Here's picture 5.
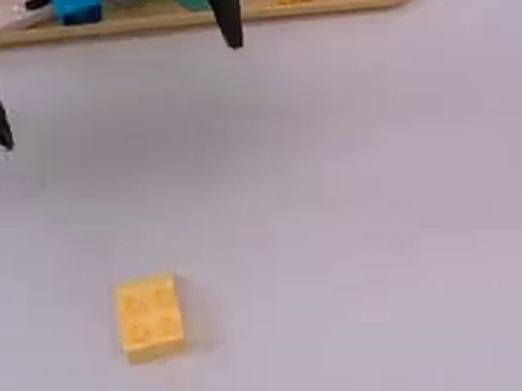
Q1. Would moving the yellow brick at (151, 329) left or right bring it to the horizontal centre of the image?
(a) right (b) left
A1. a

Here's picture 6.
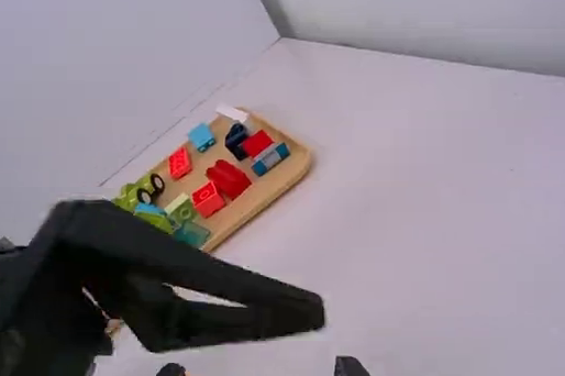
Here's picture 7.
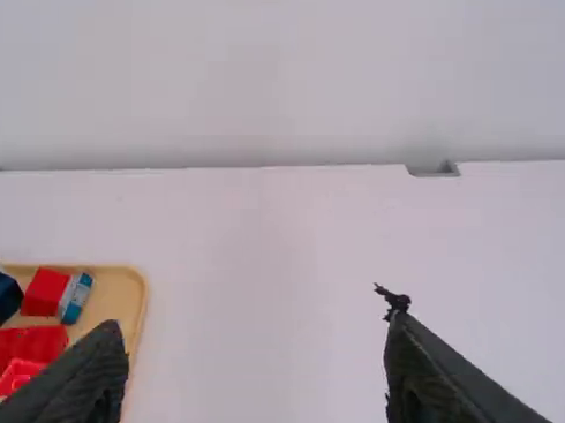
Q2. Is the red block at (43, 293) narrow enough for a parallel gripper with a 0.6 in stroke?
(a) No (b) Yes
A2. a

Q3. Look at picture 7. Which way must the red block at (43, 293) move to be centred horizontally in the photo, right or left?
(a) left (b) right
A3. b

